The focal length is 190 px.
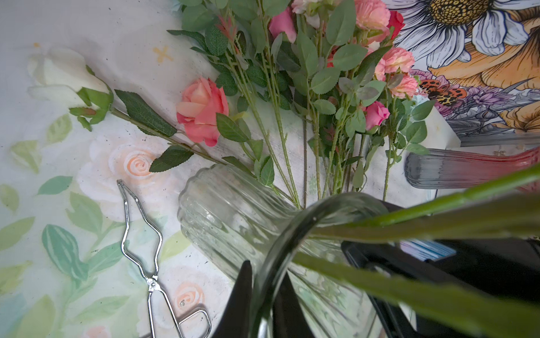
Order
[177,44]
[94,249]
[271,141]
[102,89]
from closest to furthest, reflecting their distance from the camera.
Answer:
[102,89]
[94,249]
[177,44]
[271,141]

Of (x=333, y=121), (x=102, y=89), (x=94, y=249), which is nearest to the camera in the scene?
(x=102, y=89)

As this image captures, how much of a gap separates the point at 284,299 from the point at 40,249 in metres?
0.257

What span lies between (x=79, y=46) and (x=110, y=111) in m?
0.072

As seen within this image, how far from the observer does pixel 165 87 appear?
23.2cm

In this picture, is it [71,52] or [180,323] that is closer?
[71,52]

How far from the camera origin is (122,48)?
0.209 meters

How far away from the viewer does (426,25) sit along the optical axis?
0.443 meters

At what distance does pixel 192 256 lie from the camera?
0.256 metres

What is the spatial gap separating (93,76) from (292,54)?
247mm

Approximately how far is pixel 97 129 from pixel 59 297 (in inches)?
6.48

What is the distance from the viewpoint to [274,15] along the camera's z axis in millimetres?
254

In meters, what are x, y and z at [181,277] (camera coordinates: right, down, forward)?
(-0.115, 0.131, 0.250)

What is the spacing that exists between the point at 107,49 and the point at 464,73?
2.561 feet

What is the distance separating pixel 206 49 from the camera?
241 mm

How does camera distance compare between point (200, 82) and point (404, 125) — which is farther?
point (404, 125)

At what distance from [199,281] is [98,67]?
0.887ft

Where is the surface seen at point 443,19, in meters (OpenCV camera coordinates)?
(0.380, -0.307, 0.422)

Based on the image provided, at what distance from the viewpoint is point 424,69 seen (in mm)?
550

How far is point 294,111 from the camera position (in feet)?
1.105

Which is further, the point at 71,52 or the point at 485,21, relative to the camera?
the point at 485,21

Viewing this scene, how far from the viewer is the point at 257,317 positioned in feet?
0.232

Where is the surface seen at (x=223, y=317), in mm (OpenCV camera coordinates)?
(-15, 45, 64)
